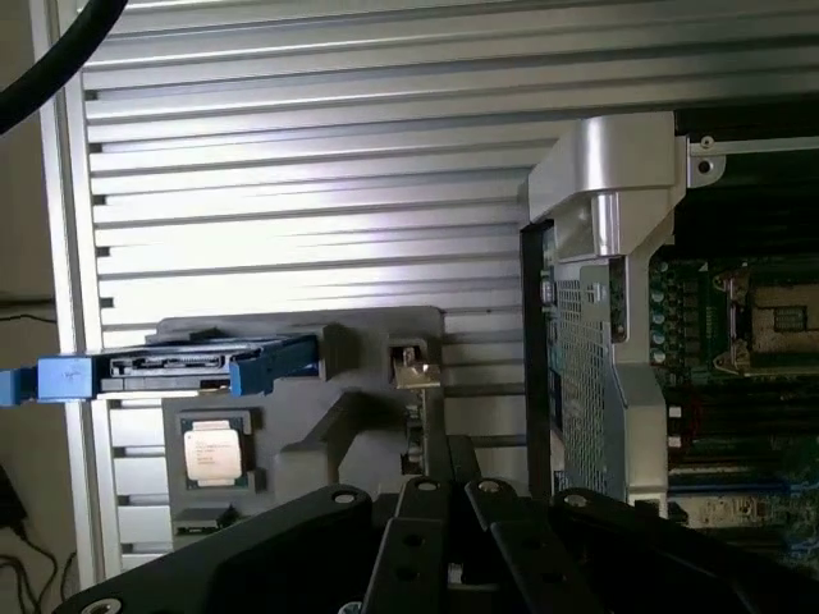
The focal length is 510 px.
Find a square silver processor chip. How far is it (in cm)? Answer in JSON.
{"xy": [211, 441], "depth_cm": 37.2}
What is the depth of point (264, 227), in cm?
38.2
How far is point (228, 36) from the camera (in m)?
0.373
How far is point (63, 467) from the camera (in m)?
1.326
